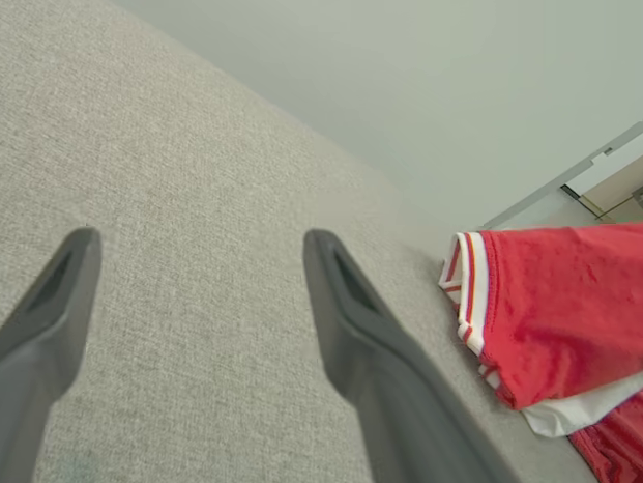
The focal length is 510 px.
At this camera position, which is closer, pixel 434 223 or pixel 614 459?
pixel 614 459

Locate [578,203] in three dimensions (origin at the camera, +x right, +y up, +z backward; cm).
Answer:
(131.8, 20.8, -307.9)

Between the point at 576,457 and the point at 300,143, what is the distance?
294 mm

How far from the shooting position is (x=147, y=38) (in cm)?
32.3

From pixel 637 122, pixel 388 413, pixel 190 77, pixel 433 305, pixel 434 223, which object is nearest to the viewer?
pixel 388 413

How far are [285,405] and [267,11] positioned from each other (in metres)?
0.556

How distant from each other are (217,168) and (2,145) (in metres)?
0.124

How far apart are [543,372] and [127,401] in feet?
0.924

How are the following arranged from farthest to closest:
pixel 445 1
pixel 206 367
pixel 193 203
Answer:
pixel 445 1, pixel 193 203, pixel 206 367

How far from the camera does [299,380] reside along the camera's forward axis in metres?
0.232

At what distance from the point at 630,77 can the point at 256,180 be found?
67.9 cm

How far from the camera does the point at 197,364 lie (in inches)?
7.67

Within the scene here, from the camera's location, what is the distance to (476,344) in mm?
359

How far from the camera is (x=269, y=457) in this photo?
200 mm

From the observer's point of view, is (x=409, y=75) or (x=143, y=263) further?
(x=409, y=75)

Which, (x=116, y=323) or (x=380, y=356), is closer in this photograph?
(x=380, y=356)

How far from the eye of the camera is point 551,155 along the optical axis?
871mm

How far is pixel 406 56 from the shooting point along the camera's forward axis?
2.347 ft

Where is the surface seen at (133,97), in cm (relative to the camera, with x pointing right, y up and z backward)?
(-10.1, 7.9, -26.2)

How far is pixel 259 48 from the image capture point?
0.669 metres

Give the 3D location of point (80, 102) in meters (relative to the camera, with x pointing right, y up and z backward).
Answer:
(-0.114, 0.068, -0.225)

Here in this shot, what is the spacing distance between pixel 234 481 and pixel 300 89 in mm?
614

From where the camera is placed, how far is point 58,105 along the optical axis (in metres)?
0.213
